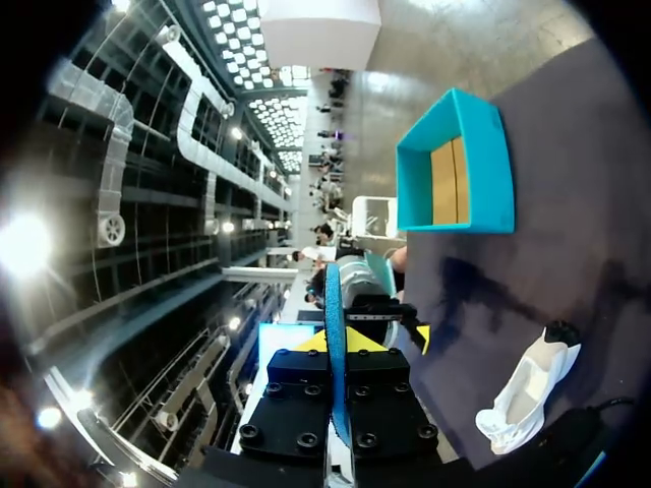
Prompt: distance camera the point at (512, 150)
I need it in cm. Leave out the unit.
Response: 31.0

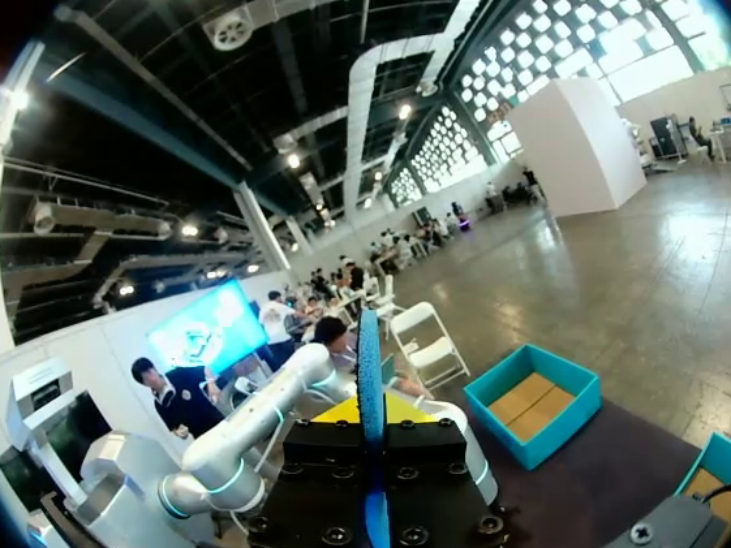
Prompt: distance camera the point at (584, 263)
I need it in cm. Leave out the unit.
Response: 282.3

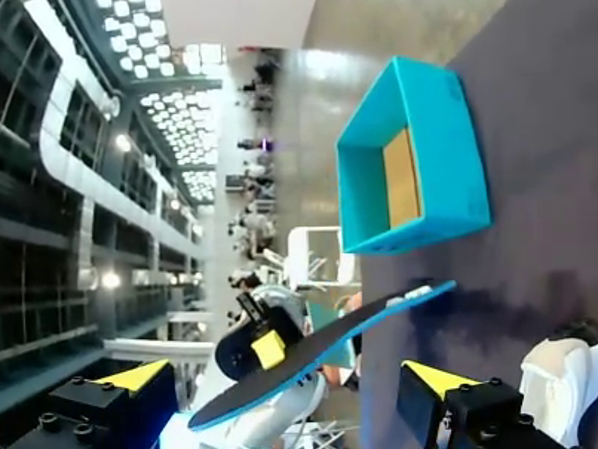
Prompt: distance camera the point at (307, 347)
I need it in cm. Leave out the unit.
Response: 25.2

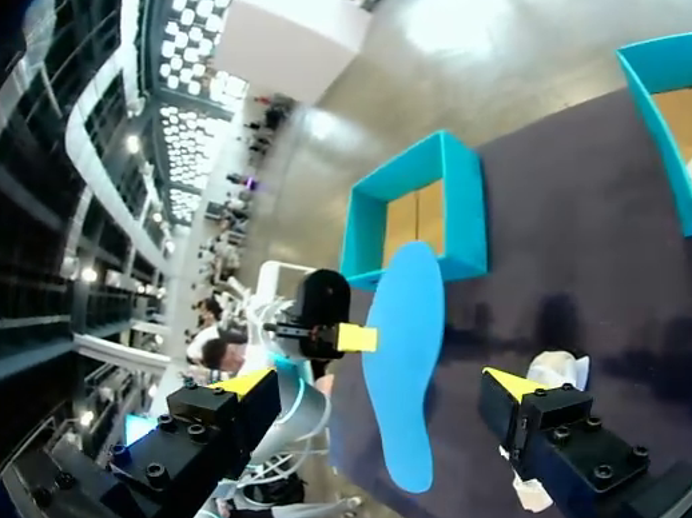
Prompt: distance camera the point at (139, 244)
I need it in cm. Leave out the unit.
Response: 629.5

